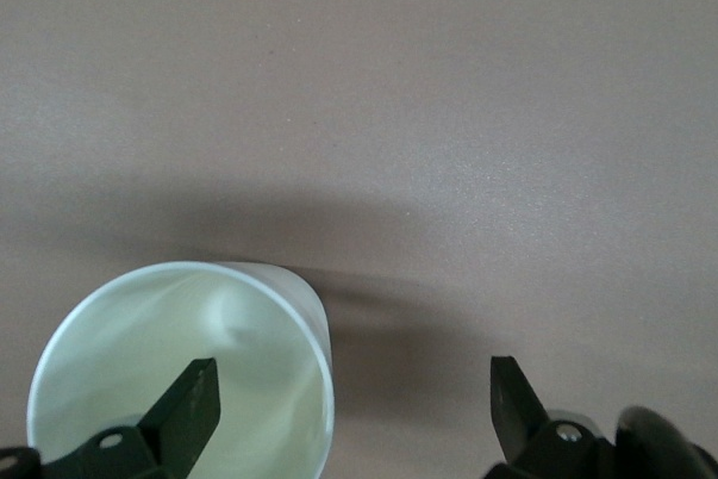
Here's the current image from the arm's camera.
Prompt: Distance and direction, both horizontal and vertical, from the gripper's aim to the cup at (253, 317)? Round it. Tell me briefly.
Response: 4 cm left and 0 cm up, roughly.

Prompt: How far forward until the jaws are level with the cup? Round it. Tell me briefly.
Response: About 3 cm.

